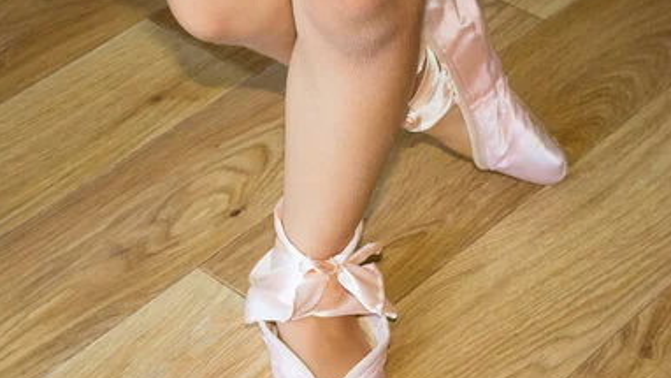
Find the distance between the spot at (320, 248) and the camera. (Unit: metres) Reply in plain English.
It's 1.33 metres away.
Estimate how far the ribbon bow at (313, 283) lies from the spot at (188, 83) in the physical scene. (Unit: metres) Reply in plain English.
Straight line: 0.34 metres.
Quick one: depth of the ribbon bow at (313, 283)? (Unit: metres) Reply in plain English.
The depth is 1.34 metres.
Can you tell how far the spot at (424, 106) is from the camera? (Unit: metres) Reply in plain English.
Around 1.48 metres.
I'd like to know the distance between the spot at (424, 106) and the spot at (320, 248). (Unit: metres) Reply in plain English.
I get 0.19 metres.
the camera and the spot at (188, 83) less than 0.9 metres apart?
No
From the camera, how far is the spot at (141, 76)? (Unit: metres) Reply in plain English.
Its depth is about 1.65 metres.
